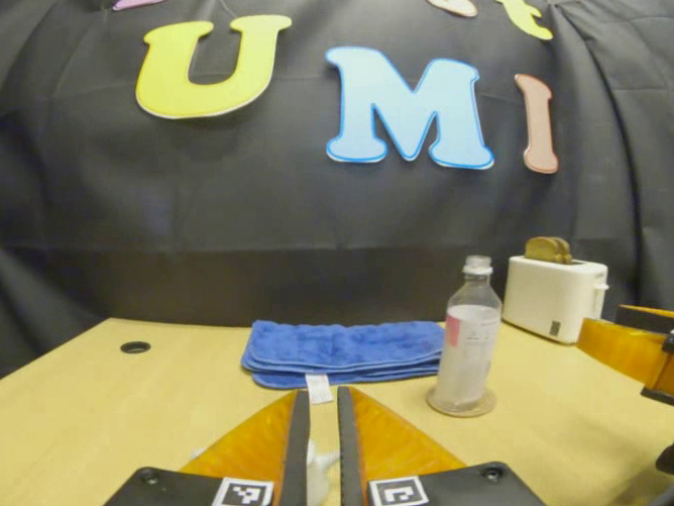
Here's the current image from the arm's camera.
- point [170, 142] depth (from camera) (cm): 56.7
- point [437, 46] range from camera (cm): 63.8
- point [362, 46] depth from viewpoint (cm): 61.7
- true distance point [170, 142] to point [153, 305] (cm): 40.0
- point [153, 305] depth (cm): 62.3
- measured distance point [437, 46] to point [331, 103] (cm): 35.7
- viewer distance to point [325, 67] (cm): 61.4
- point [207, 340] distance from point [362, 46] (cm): 81.1
